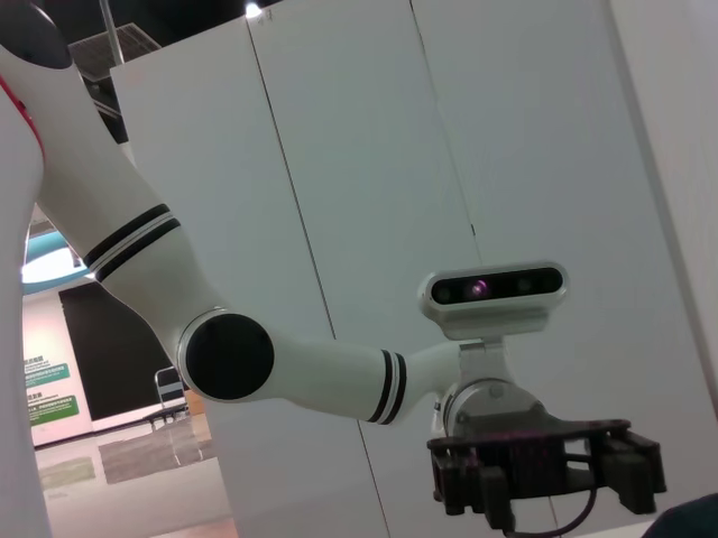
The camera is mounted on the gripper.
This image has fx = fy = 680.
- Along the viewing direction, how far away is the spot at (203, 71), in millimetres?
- about 1782 mm
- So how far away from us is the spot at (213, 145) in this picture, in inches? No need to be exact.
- about 71 in
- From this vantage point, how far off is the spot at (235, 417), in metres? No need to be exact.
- about 1.70 m
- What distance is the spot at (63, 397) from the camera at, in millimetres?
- about 5319 mm
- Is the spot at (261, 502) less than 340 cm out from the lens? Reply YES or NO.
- YES
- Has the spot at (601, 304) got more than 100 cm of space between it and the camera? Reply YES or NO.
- YES
